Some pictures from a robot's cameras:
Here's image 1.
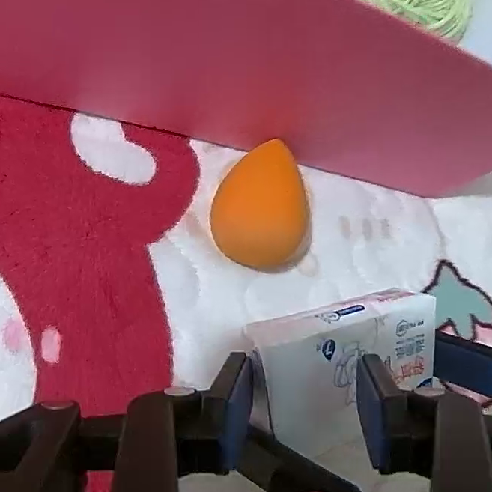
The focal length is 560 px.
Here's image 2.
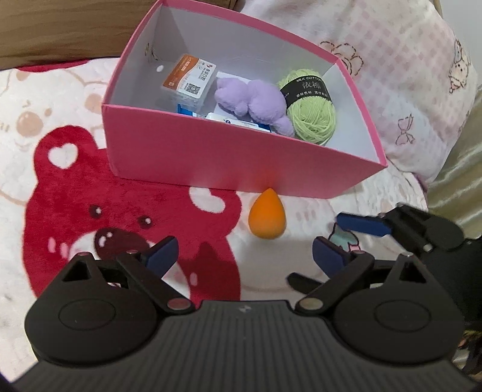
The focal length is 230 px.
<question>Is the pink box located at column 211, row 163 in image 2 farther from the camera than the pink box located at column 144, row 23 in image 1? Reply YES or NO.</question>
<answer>YES.</answer>
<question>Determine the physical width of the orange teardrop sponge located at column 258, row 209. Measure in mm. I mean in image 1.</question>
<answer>40 millimeters.</answer>
